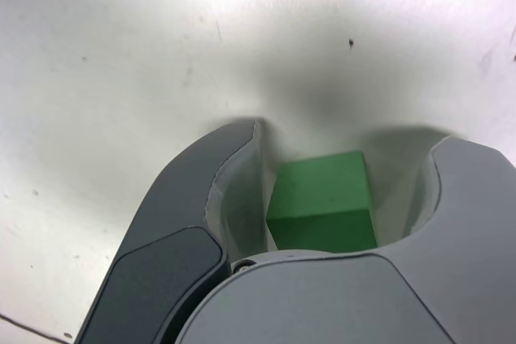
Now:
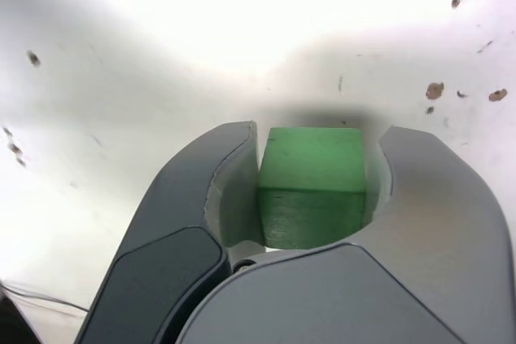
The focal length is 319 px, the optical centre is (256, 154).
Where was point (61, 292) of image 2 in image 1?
out of view
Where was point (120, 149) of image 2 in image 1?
out of view
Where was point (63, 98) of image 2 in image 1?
out of view
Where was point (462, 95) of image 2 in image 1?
out of view
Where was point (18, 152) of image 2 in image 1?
out of view
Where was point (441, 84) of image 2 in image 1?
out of view
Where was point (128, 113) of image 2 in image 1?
out of view
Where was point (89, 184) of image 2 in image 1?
out of view
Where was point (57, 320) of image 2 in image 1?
out of view
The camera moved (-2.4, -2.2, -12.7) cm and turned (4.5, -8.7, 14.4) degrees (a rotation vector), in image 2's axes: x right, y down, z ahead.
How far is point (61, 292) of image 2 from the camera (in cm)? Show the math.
Match in image 1: out of view, so can't triangulate
Estimated depth ≈ 47.8 cm
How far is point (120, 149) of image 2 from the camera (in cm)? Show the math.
Match in image 1: out of view, so can't triangulate
Estimated depth ≈ 30.4 cm
